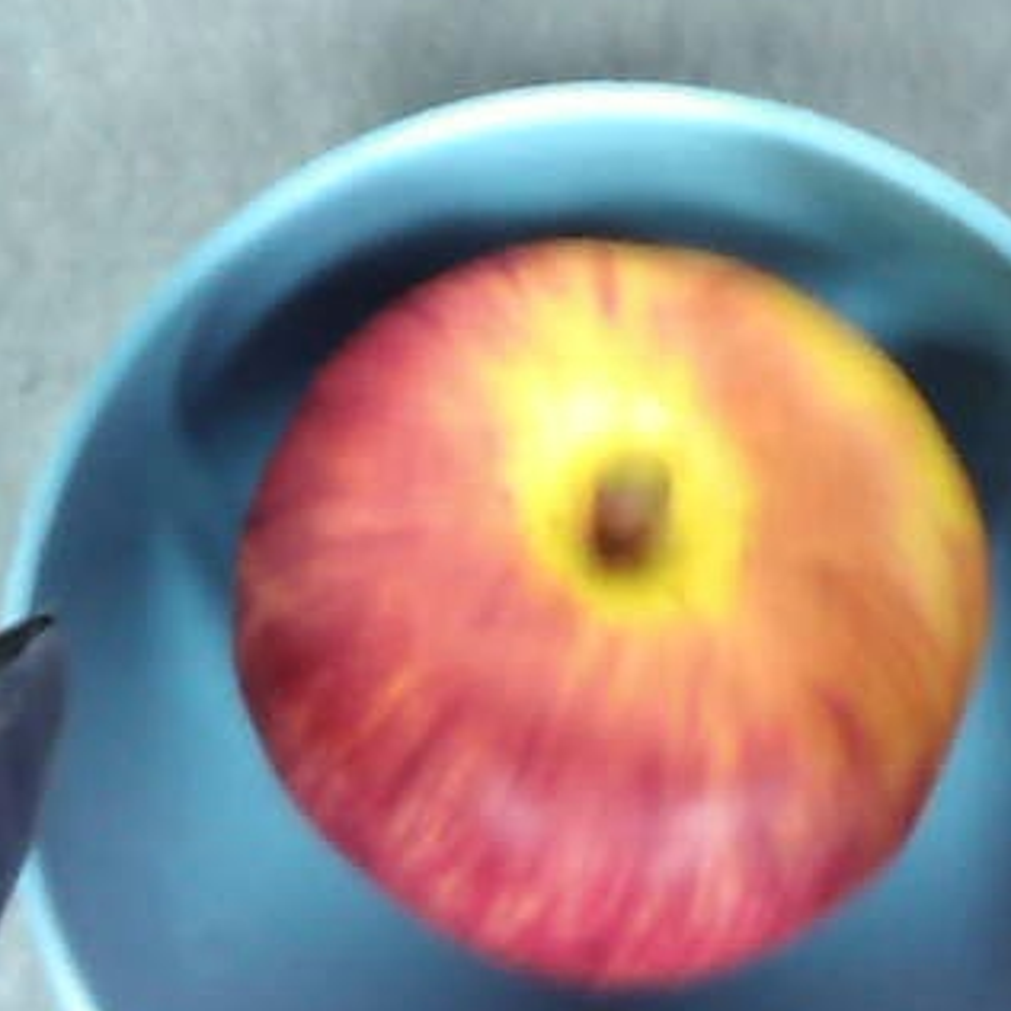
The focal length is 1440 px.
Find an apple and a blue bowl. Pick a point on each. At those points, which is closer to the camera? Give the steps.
Apple: at (615, 606), depth: about 13.1 cm
Blue bowl: at (171, 478), depth: about 15.9 cm
Comparison: 13.1 < 15.9
Answer: apple
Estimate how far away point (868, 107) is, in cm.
19.6
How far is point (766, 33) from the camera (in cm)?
19.7
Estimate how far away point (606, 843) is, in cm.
12.6
